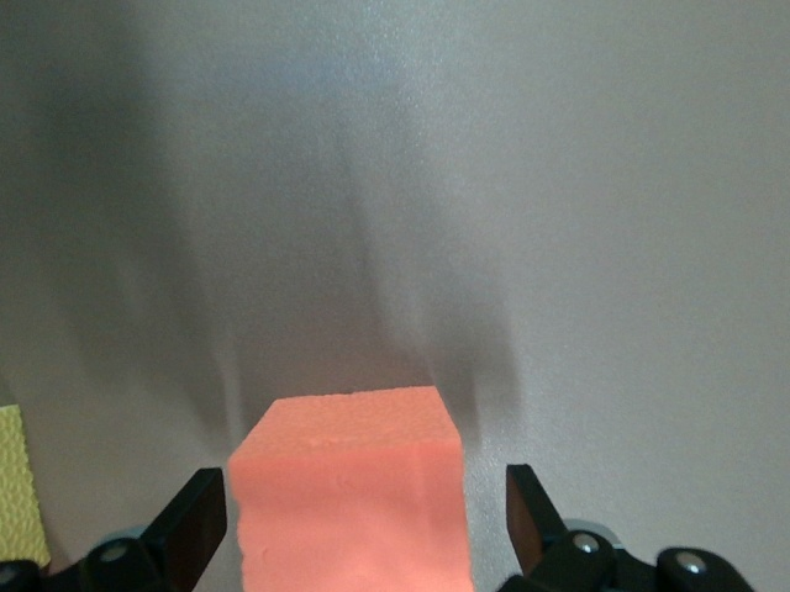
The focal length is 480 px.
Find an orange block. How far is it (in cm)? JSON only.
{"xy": [347, 481], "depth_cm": 12.4}
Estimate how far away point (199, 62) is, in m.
0.17
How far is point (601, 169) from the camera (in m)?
0.18
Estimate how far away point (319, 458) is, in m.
0.12
